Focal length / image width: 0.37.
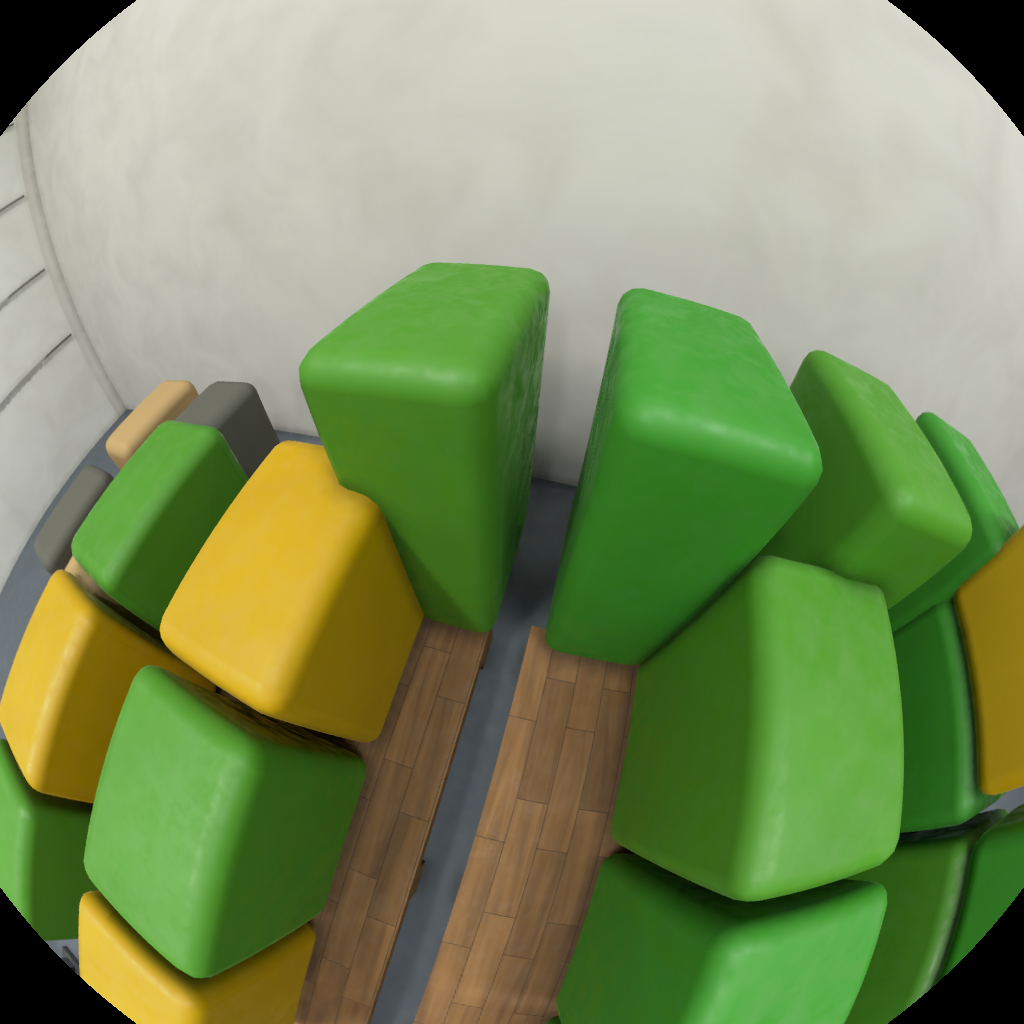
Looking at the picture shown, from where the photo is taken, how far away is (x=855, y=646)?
342 millimetres

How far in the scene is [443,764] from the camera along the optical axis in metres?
0.71

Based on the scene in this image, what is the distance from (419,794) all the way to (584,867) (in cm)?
40.4

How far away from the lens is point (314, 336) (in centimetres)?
112.4

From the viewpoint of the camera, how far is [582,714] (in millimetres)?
797

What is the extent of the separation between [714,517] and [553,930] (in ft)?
2.99

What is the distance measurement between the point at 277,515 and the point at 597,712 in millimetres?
783

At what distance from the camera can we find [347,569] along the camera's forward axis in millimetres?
488

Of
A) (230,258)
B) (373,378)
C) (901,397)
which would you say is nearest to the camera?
(373,378)

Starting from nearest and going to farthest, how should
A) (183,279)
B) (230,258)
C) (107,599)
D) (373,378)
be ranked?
(373,378)
(107,599)
(230,258)
(183,279)

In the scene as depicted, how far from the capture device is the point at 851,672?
0.32 m

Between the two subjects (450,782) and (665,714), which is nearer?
(665,714)

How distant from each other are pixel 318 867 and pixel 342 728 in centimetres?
31.9

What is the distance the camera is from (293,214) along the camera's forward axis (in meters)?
0.76

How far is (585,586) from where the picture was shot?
586mm

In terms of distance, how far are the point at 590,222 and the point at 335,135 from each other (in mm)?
721

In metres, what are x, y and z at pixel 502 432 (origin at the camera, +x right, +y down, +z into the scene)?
(-0.012, -0.098, 0.464)

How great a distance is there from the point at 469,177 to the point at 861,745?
126.2cm

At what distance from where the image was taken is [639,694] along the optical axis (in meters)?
0.76

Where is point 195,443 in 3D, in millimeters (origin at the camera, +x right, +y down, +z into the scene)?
(-671, -145, 608)

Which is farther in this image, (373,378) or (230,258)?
(230,258)

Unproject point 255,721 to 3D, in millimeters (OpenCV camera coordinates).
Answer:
(-401, 328, 441)

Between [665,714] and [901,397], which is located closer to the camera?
[665,714]
